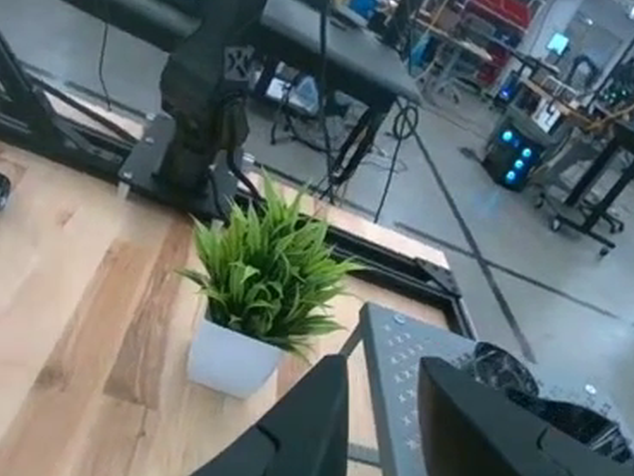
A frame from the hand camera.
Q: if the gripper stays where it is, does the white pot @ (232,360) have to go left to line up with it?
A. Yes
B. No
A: B
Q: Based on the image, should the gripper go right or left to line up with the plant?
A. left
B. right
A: A
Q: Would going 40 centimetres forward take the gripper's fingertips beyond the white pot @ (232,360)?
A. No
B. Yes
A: B
